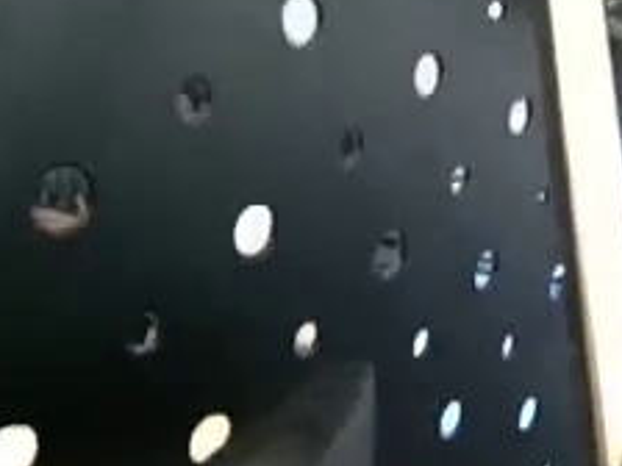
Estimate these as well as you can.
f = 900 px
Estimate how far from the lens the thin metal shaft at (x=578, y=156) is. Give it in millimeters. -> Around 89mm
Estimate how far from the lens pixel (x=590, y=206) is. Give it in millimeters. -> Around 89mm
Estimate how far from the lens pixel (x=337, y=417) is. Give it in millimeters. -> Around 87mm
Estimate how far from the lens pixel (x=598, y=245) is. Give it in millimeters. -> Around 89mm
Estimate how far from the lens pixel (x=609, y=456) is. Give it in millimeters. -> Around 88mm
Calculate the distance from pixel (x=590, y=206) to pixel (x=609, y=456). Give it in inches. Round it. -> Around 1in
